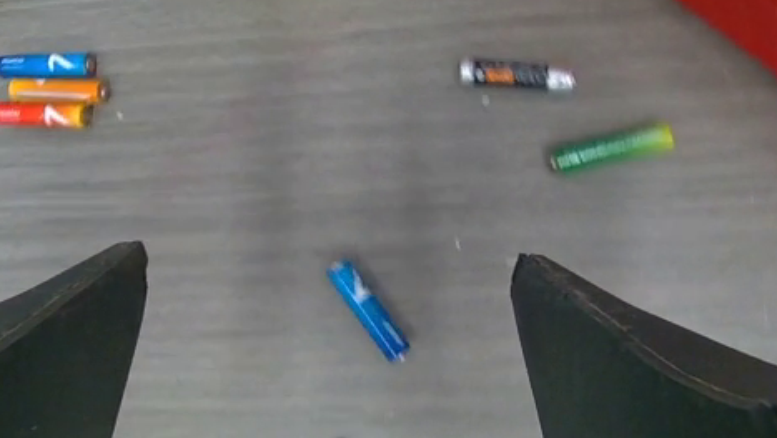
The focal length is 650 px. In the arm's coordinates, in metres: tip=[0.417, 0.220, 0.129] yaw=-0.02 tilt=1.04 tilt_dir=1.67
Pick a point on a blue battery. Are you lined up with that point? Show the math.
Blue battery: at (345, 275)
Where the gripper would land if lowered straight down: (381, 275)
Error right in the image: about -0.013 m
Error up in the image: about 0.000 m
Image right, in the arm's axes = (cos(yaw), sin(yaw)) = (cos(-0.02), sin(-0.02)) = (1.000, -0.020)
Image up, in the arm's axes = (-sin(yaw), cos(yaw)) = (0.020, 1.000)
Move = error right * image right + error up * image up = -0.013 * (1.000, -0.020) + 0.000 * (0.020, 1.000) = (-0.013, 0.000) m
Goal = tip + move = (0.417, 0.220) + (-0.013, 0.000) = (0.404, 0.220) m
Distance to move = sqrt((-0.013)^2 + 0.000^2) = 0.013 m
Lined up (within 0.02 m)? 0.013 < 0.02, so yes
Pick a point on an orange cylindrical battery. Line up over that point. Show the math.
Orange cylindrical battery: at (15, 114)
Where the gripper would land if lowered straight down: (381, 275)
Error right in the image: about -0.155 m
Error up in the image: about 0.066 m
Image right, in the arm's axes = (cos(yaw), sin(yaw)) = (cos(-0.02), sin(-0.02)) = (1.000, -0.020)
Image up, in the arm's axes = (-sin(yaw), cos(yaw)) = (0.020, 1.000)
Move = error right * image right + error up * image up = -0.155 * (1.000, -0.020) + 0.066 * (0.020, 1.000) = (-0.154, 0.069) m
Goal = tip + move = (0.417, 0.220) + (-0.154, 0.069) = (0.263, 0.289) m
Distance to move = sqrt((-0.154)^2 + 0.069^2) = 0.169 m
Already lined up (within 0.02 m)? 0.169 >= 0.02, so no
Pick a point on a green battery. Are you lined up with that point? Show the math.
Green battery: at (653, 139)
Where the gripper would land if lowered straight down: (381, 275)
Error right in the image: about 0.101 m
Error up in the image: about 0.050 m
Image right, in the arm's axes = (cos(yaw), sin(yaw)) = (cos(-0.02), sin(-0.02)) = (1.000, -0.020)
Image up, in the arm's axes = (-sin(yaw), cos(yaw)) = (0.020, 1.000)
Move = error right * image right + error up * image up = 0.101 * (1.000, -0.020) + 0.050 * (0.020, 1.000) = (0.102, 0.048) m
Goal = tip + move = (0.417, 0.220) + (0.102, 0.048) = (0.519, 0.268) m
Distance to move = sqrt(0.102^2 + 0.048^2) = 0.113 m
Lined up (within 0.02 m)? 0.113 >= 0.02, so no
